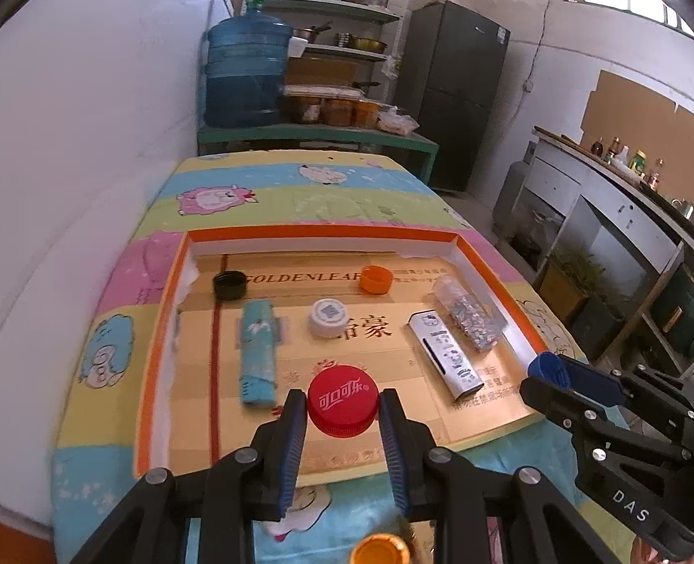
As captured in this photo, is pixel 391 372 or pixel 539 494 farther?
pixel 391 372

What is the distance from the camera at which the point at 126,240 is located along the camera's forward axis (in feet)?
1.00

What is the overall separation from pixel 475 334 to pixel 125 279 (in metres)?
0.34

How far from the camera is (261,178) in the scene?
47.8 centimetres

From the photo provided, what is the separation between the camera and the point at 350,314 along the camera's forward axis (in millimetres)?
243

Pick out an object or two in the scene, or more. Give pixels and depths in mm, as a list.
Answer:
- cartoon-print cloth (299, 198): 424 mm
- orange-rimmed tray (161, 350): 170 mm
- red bottle cap (343, 400): 112 mm

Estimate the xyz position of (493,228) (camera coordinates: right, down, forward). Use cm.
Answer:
(96.1, -37.9, 181.1)

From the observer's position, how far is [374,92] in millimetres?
1825

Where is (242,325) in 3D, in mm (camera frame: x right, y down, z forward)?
(-75, 30, 206)

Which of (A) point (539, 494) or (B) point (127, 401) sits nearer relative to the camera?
(A) point (539, 494)

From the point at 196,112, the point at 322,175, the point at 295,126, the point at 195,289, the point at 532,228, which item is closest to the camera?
the point at 195,289

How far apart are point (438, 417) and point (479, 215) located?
2.09 metres

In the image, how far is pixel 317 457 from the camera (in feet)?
0.50

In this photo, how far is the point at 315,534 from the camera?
115mm

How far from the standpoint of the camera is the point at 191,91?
1.979ft

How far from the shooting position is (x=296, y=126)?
0.86m

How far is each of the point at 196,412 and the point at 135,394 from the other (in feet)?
0.17

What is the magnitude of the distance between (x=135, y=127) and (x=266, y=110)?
610 mm
